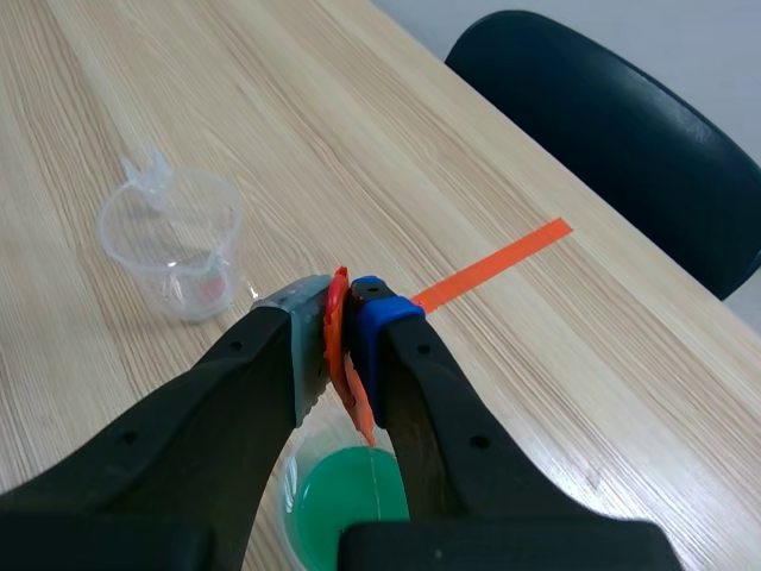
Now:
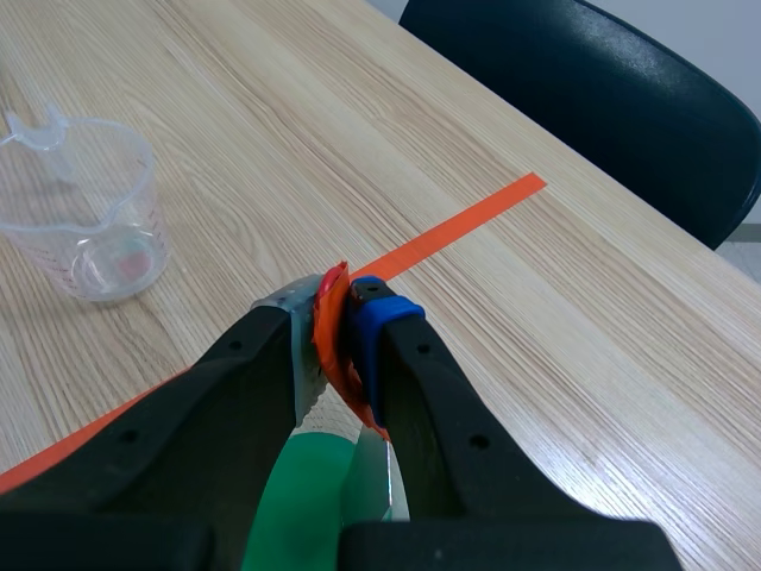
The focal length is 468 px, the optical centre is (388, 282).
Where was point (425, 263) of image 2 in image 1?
[459, 299]
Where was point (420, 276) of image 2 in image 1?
[454, 311]
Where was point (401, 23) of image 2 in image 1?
[447, 62]
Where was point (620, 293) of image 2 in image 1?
[631, 336]
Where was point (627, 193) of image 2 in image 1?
[646, 241]
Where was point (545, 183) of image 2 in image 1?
[571, 229]
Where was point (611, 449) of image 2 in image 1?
[611, 476]
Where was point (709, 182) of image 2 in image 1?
[723, 237]
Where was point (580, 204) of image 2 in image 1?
[602, 250]
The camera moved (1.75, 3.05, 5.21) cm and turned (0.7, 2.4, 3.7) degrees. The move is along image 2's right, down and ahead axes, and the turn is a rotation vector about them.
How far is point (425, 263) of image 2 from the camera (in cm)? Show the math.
In image 1: (459, 299)
Lens distortion: small
Corrected for the turn = (459, 299) rotated by (-0.7, -2.4, -3.7) degrees = (440, 301)
Disparity in y = 301 - 263 = 38 px
Pixels from centre = 301 - 282 = 19 px
Depth = (focal length * move down - pixels from centre * move ahead) / disparity = (468 * 3.05 - 19 * 5.21) / 38 = (1427.4 - 98.99) / 38 = 1328.41 / 38 = 35.0 cm
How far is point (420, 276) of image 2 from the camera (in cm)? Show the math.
In image 1: (454, 311)
Lens distortion: small
Corrected for the turn = (454, 311) rotated by (-0.7, -2.4, -3.7) degrees = (436, 313)
Disparity in y = 313 - 276 = 37 px
Pixels from centre = 313 - 282 = 31 px
Depth = (focal length * move down - pixels from centre * move ahead) / disparity = (468 * 3.05 - 31 * 5.21) / 37 = (1427.4 - 161.51) / 37 = 1265.89 / 37 = 34.2 cm
